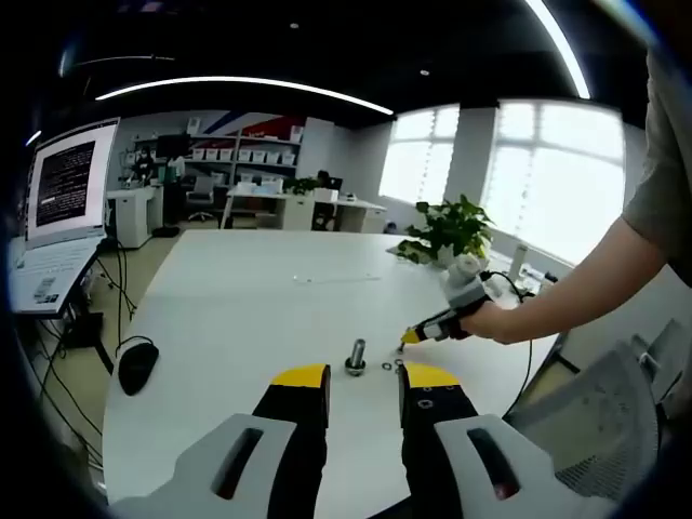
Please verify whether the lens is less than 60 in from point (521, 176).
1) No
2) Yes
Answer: 1)
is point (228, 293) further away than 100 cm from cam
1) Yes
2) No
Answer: 2)
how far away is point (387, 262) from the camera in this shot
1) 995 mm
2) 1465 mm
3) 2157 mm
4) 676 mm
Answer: 1)
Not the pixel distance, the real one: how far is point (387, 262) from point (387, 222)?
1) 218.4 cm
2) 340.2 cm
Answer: 2)
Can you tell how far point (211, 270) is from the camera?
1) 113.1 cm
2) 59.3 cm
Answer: 2)
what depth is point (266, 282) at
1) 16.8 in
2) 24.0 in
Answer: 2)
